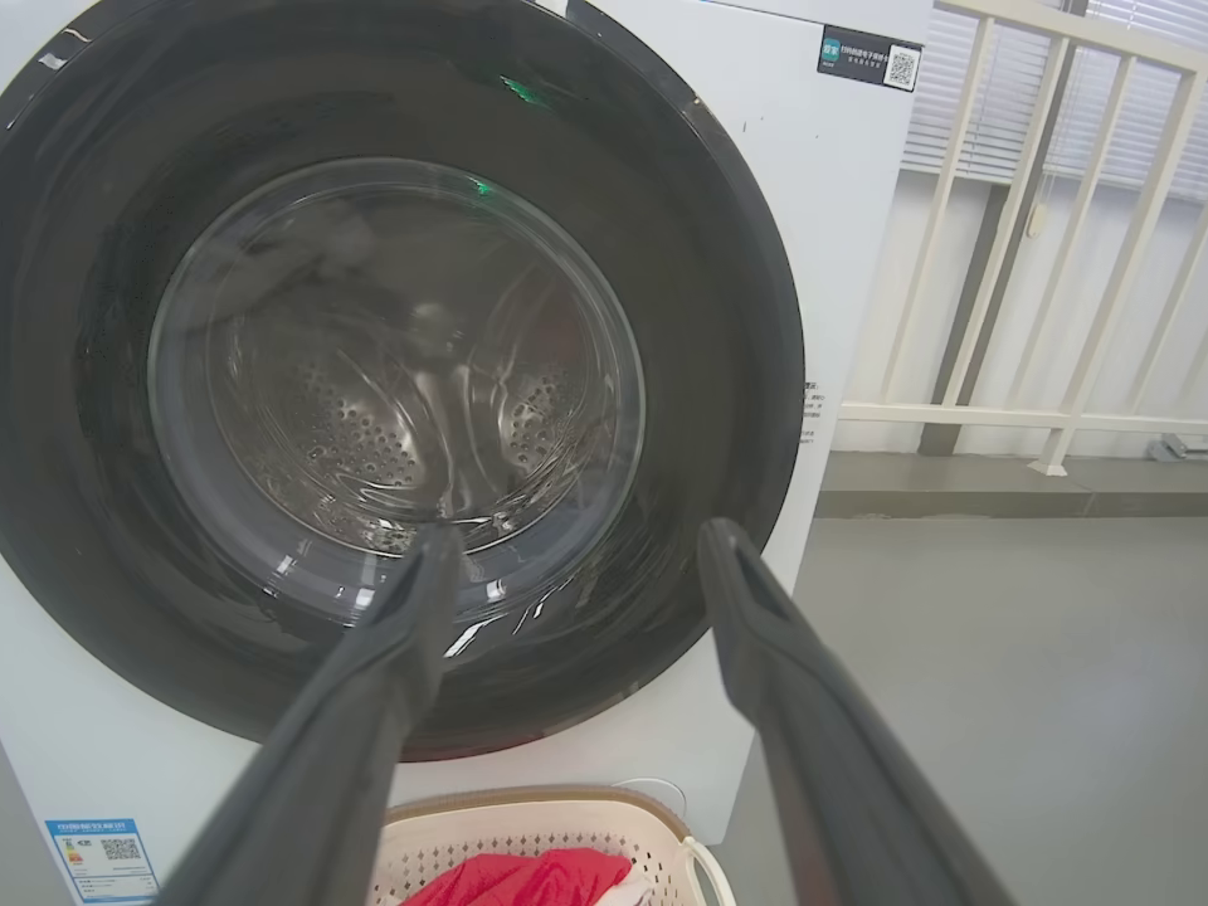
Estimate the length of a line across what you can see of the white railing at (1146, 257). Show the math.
Physical size ≈ 85.5 cm
Endpoints: (1110, 431), (1191, 49)
Apparent size = √((1191 − 1110)² + (431 − 49)²) = 390 px
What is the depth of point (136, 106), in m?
0.274
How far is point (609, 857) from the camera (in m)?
0.518
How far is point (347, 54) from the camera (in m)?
0.286
